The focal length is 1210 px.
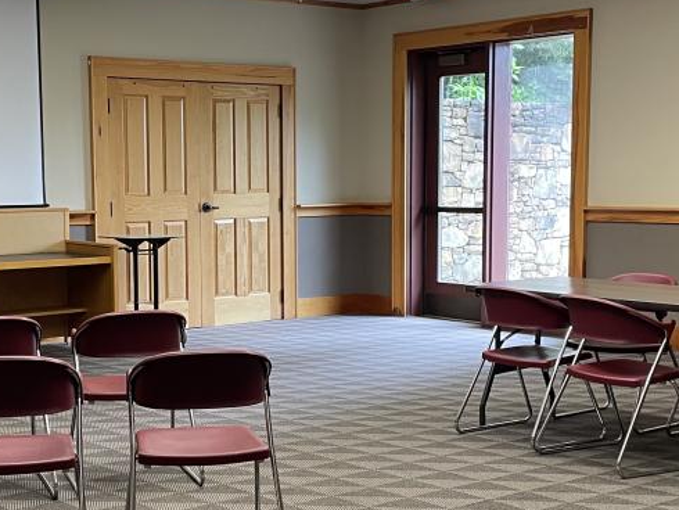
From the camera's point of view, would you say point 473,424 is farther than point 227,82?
No

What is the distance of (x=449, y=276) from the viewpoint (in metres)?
12.2

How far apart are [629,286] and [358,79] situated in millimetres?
6012

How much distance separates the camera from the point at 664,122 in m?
10.1

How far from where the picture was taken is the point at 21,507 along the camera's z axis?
508 cm

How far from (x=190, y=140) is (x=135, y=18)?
4.01 feet

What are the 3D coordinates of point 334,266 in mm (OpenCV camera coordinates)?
(-61, 125, 12577)

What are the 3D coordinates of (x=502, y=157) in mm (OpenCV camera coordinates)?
(1514, -913, 11631)

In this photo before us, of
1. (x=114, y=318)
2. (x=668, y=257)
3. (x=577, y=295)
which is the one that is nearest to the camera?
(x=114, y=318)

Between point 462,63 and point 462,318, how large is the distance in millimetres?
2464

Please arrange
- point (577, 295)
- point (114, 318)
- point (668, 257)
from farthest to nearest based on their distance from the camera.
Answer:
point (668, 257) > point (577, 295) > point (114, 318)

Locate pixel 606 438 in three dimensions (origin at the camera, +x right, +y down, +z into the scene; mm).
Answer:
(1409, 980, 6567)

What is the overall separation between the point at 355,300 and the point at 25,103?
13.8 ft

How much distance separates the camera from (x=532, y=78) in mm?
11396

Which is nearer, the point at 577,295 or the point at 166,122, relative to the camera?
the point at 577,295

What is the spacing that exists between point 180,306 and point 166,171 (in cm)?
127

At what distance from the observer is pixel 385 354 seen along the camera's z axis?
9795 mm

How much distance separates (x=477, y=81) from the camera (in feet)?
38.4

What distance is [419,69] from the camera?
39.9 ft

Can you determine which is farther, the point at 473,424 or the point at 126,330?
the point at 473,424

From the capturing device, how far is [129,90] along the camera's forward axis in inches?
425

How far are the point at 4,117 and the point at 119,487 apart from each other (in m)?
5.29

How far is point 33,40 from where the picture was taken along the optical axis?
397 inches
